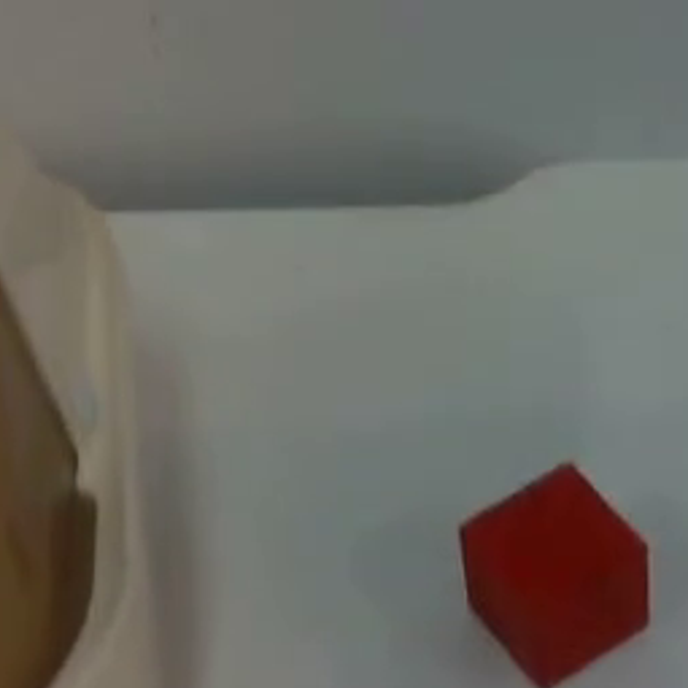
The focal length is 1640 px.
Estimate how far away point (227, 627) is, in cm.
62.1
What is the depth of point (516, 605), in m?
0.565
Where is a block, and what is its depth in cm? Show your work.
Pixel: (554, 570)
Edges: (509, 498), (606, 651)
Size in the image = sqrt((606 - 509)^2 + (651 - 498)^2) = 181 px
Actual size: about 6.6 cm
Distance from the camera = focal length * actual size / size in the image = 1640 * 6.6 / 181 = 59.8 cm
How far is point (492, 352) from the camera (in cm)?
70.8
